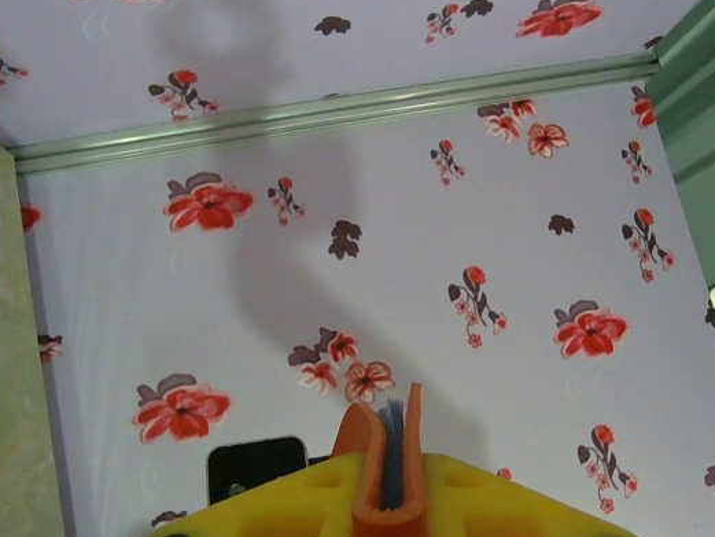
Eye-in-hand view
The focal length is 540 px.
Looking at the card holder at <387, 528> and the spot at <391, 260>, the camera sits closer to the card holder at <387, 528>.
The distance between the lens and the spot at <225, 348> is 0.723 m.
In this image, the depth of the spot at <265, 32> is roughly 0.611 m.
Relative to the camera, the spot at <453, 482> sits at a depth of 0.077 m.
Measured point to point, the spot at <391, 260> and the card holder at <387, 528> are 0.718 m apart.
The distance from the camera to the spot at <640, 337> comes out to 0.789 m.
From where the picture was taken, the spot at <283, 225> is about 0.764 m away.
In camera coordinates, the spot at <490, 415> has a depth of 0.742 m.
